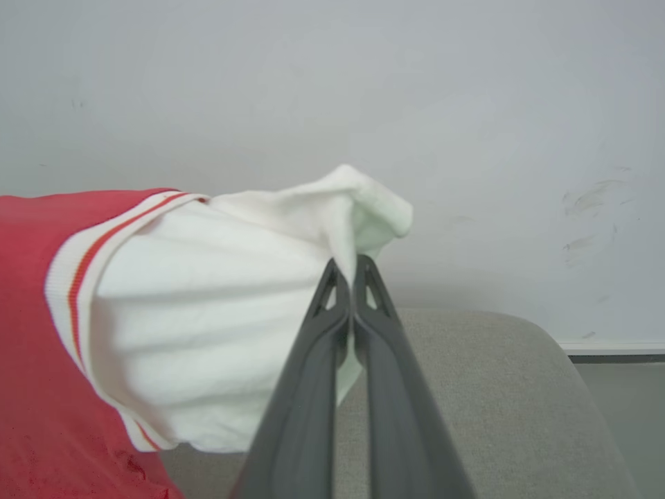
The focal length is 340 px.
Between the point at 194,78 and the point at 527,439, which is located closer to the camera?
the point at 527,439

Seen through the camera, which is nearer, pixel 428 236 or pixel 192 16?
pixel 192 16

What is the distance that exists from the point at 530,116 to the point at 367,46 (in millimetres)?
244

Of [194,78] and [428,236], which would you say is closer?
[194,78]

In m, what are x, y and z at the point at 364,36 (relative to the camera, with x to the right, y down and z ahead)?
(0.038, -0.252, 0.392)

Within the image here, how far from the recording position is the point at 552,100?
43.5cm

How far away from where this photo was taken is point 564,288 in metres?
0.654

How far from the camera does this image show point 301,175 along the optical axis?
0.505 meters

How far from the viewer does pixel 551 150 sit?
18.84 inches

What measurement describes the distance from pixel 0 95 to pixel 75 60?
12.9 centimetres

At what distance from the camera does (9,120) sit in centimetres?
46.2

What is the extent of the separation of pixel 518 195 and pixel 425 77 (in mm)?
247

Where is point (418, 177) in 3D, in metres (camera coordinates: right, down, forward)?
(0.130, -0.110, 0.506)

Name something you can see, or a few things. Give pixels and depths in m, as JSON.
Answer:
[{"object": "plain white wall", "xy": [528, 103], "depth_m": 0.438}]

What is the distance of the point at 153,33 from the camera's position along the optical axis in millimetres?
396

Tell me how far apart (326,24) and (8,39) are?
15.38 inches

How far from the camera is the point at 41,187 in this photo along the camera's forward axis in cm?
52.7

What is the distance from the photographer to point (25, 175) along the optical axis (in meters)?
0.516
